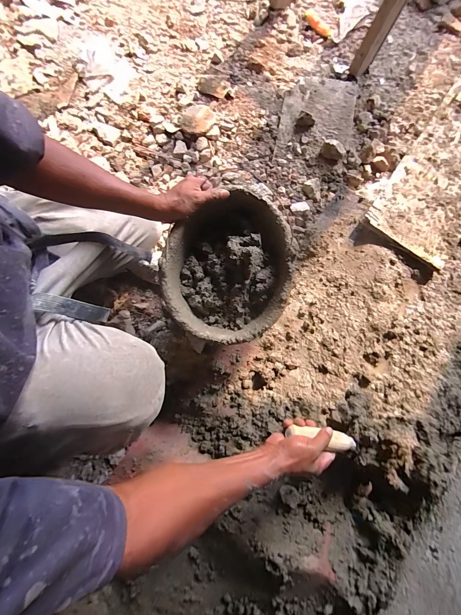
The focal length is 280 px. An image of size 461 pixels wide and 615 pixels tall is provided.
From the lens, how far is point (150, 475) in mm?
421

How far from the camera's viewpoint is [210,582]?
68.3 centimetres

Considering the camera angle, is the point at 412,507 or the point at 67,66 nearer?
the point at 412,507

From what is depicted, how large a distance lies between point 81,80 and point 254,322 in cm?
86.1

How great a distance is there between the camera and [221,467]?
18.11 inches

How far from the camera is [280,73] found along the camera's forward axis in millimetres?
714

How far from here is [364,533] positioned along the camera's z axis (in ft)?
2.058

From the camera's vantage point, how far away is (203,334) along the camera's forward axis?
54.1cm

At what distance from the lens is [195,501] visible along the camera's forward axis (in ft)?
1.353

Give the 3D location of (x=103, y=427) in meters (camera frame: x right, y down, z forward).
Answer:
(-0.139, 0.124, 0.341)

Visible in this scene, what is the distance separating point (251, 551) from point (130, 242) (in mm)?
656

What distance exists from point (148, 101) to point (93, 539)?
3.071 ft

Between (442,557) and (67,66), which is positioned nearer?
(442,557)

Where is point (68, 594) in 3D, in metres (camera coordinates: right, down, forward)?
(-0.137, 0.237, 0.291)

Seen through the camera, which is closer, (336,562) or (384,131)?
(336,562)

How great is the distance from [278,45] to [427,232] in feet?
2.380

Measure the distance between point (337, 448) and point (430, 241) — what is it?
511mm

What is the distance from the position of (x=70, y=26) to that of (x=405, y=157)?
3.473 ft

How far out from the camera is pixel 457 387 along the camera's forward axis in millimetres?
601

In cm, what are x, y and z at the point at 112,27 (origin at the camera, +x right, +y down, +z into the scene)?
(-36.4, -87.1, 73.2)

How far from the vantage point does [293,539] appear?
2.047 ft

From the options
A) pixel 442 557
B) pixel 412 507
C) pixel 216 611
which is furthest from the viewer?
pixel 216 611

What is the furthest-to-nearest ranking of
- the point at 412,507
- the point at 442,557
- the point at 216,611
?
the point at 216,611 > the point at 412,507 > the point at 442,557
